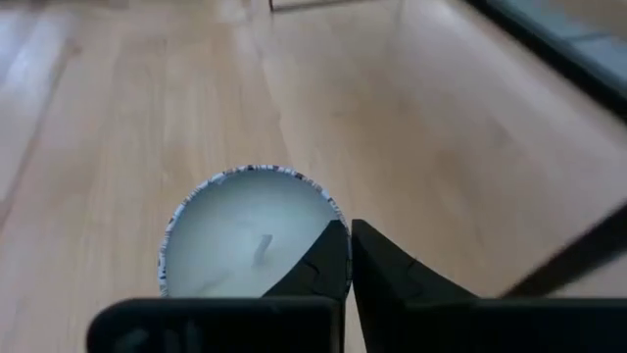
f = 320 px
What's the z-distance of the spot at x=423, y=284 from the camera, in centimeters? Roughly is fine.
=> That's 6 centimeters.
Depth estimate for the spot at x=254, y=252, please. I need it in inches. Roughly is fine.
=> About 4 inches.
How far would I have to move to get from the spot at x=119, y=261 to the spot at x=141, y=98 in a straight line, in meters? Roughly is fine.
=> 0.16 meters or so.
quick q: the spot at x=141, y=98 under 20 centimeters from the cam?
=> No.
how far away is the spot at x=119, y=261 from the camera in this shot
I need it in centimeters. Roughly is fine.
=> Depth: 19 centimeters.
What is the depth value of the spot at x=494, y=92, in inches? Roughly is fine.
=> The camera is 12 inches from the spot at x=494, y=92.
